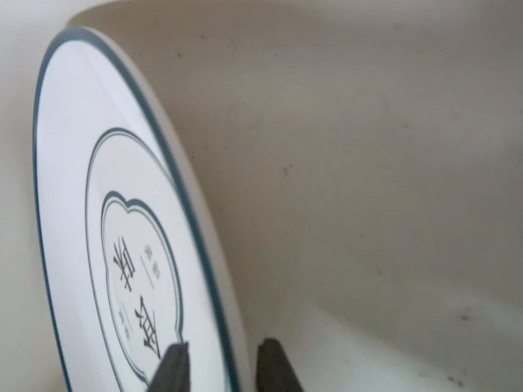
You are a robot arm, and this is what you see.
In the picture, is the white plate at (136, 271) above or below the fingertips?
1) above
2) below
1
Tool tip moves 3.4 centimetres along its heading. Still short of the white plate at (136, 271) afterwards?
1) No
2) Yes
2
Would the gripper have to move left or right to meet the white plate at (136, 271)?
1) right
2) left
2
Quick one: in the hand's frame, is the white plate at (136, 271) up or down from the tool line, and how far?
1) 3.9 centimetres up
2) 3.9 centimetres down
2
